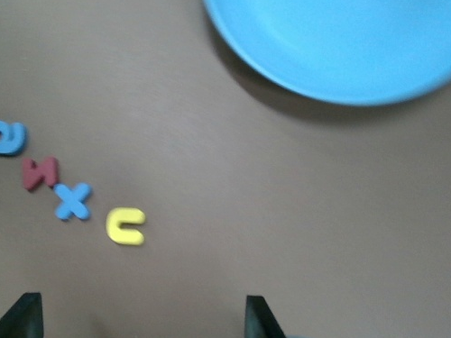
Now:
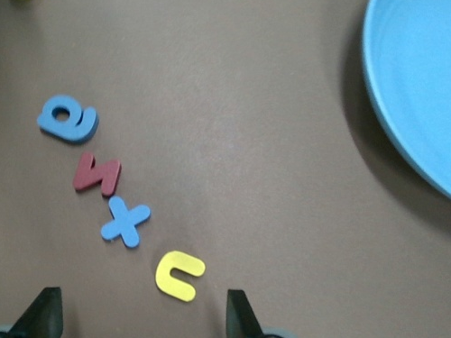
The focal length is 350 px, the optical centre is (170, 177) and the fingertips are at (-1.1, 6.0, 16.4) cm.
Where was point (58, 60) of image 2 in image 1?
out of view
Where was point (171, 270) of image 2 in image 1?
[120, 225]
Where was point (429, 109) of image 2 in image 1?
[283, 29]
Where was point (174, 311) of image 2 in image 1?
[132, 255]
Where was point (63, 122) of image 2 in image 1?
out of view
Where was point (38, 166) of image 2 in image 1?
out of view
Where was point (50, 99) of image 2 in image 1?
out of view
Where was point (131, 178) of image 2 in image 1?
[66, 165]
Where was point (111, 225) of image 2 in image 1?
[62, 207]
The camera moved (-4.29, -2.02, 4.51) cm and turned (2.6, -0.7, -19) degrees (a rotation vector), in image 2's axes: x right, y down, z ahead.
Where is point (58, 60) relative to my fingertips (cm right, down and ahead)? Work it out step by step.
Same point in image 1: out of view, so can't triangulate
Depth by eye: about 22.3 cm
Right of the camera = (x - centre x) * depth / focal length = (58 - 170) * 22.3 / 350 = -7.1 cm
Down from the camera = (y - centre y) * depth / focal length = (60 - 177) * 22.3 / 350 = -7.5 cm
From the fingertips = (right, down, depth) - fingertips = (-7.1, -7.5, 22.3) - (-1.1, 6.0, 16.4) = (-6.0, -13.5, 5.9) cm
If I closed now, would that point be between the fingertips? no
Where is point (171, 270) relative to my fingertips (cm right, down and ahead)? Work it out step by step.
Same point in image 1: (120, 225)
Lens distortion: small
Corrected for the turn = (120, 225) rotated by (-2.6, 0.7, 19) degrees = (108, 223)
Disparity in x = 108 - 171 = -63 px
Pixels from centre = 108 - 170 = -62 px
Depth = (focal length * move right - pixels from centre * move ahead) / disparity = (350 * (-4.29) - (-62) * 4.51) / (-63) = (-1501.5 - (-279.62)) / (-63) = -1221.88 / (-63) = 19.4 cm
Right of the camera = (x - centre x) * depth / focal length = (171 - 170) * 19.4 / 350 = 0.1 cm
Down from the camera = (y - centre y) * depth / focal length = (270 - 177) * 19.4 / 350 = 5.2 cm
From the fingertips = (right, down, depth) - fingertips = (0.1, 5.2, 19.4) - (-1.1, 6.0, 16.4) = (1.2, -0.8, 3.0) cm
If I closed now, would that point be between the fingertips? no
